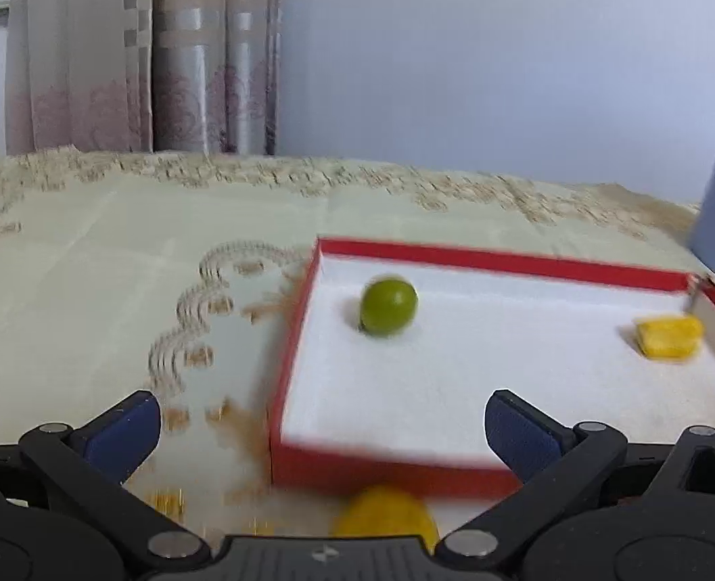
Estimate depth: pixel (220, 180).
Approximately 50.4cm.
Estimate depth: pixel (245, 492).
Approximately 20.3cm.
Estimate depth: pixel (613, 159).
Approximately 101.3cm.
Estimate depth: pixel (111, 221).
Approximately 40.4cm.
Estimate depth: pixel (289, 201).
Approximately 46.6cm.
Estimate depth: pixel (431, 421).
Approximately 24.8cm.
